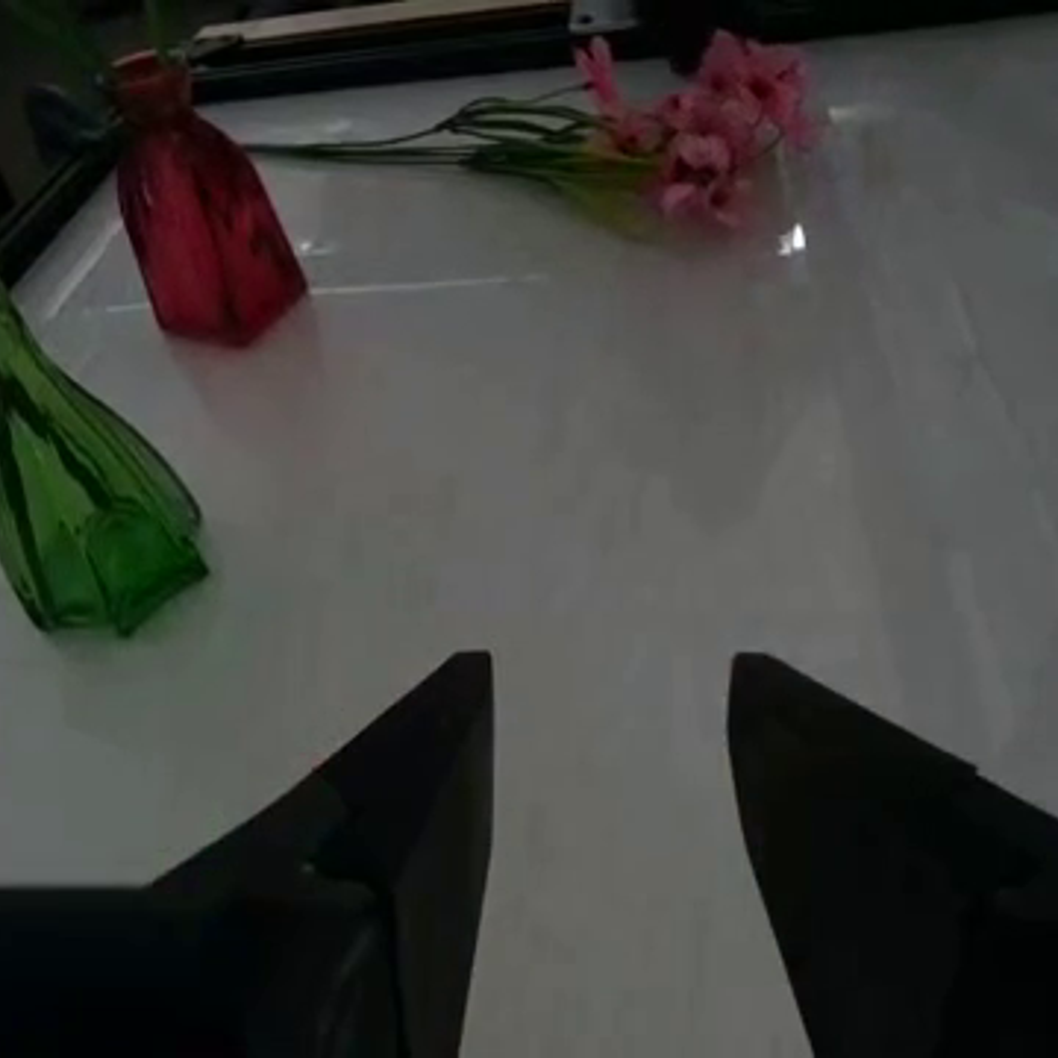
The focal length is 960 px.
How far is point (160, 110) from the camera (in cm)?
36.1
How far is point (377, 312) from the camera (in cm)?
42.3
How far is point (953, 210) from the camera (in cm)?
42.1
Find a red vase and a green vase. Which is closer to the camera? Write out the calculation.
Red vase: pixel (224, 280), depth ~ 39.8 cm
Green vase: pixel (95, 515), depth ~ 28.9 cm
Depths: 28.9 < 39.8
Closer to the camera: green vase
